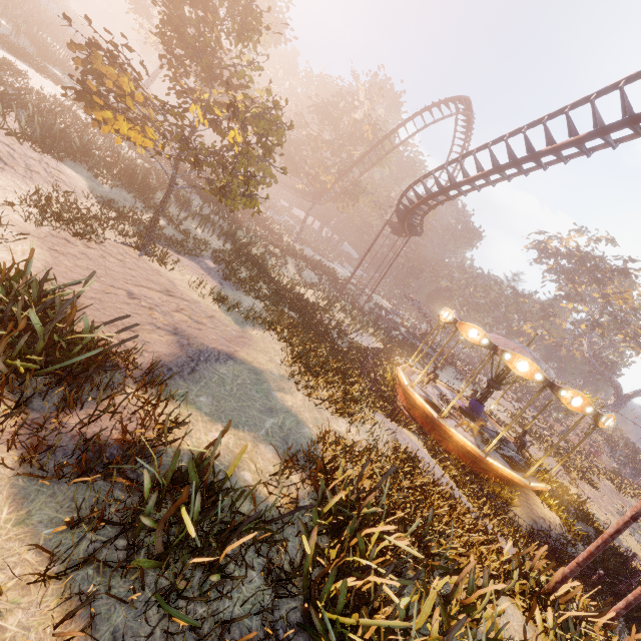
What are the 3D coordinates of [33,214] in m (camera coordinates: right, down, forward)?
(-6.97, -2.57, 7.79)

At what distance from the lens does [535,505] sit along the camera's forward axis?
39.2 ft

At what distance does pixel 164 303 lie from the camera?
8.39 meters

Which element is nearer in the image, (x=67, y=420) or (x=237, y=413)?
(x=67, y=420)

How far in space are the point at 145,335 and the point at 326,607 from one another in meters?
5.68

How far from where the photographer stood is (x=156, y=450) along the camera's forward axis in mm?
4535

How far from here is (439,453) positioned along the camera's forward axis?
12.0 metres

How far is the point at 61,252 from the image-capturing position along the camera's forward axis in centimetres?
766

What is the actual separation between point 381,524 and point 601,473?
34743 mm

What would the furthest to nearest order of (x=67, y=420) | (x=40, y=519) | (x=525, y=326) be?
(x=525, y=326), (x=67, y=420), (x=40, y=519)

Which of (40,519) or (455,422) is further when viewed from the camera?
(455,422)

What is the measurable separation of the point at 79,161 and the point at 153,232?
5184mm

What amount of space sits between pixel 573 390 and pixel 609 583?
6.41 meters

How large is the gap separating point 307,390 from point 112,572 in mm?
5931

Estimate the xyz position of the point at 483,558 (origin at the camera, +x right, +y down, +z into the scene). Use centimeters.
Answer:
(320, 468, 631)

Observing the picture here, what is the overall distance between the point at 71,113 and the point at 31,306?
61.5ft

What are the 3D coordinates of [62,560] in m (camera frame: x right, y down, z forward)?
(-2.40, 2.23, 2.98)

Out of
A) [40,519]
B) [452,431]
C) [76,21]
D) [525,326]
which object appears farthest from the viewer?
[525,326]

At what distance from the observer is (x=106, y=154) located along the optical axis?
50.7ft

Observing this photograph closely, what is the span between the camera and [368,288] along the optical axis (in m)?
53.5

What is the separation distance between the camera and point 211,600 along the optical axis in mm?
3305

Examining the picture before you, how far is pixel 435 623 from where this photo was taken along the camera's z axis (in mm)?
3955

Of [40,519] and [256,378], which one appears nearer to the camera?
[40,519]
